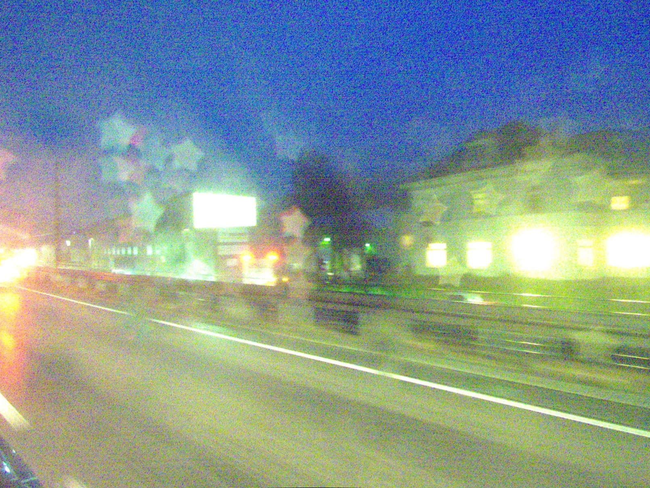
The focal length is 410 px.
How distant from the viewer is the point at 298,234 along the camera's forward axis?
50.8m

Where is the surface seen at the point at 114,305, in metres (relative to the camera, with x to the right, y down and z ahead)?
(-6.52, 1.84, 12.44)

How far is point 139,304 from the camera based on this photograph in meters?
11.8

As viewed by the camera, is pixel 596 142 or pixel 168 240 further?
pixel 168 240

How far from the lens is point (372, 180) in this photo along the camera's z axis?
178 feet

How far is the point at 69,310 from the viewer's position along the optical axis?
10.8 meters

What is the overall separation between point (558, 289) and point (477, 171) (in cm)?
1060

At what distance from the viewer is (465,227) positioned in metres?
34.0

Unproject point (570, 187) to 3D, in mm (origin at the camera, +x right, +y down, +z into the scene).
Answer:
(16804, -3749, 28072)

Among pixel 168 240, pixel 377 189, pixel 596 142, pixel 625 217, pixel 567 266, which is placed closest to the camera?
pixel 567 266

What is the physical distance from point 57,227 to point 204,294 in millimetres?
33560

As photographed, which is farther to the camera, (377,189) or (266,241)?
(266,241)

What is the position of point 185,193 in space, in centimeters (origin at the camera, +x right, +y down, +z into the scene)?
(-2172, -762, 6288)

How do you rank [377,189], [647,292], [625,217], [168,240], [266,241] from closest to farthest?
1. [647,292]
2. [625,217]
3. [377,189]
4. [266,241]
5. [168,240]

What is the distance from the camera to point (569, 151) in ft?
90.1

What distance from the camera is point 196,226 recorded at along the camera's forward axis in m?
58.7

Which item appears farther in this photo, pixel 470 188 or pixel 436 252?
pixel 436 252

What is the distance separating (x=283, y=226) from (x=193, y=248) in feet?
56.0

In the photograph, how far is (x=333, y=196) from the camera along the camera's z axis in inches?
1889

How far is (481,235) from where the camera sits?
1292 inches

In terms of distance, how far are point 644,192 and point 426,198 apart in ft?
51.4

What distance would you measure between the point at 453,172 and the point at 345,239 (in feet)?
70.9

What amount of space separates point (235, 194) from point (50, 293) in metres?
51.3
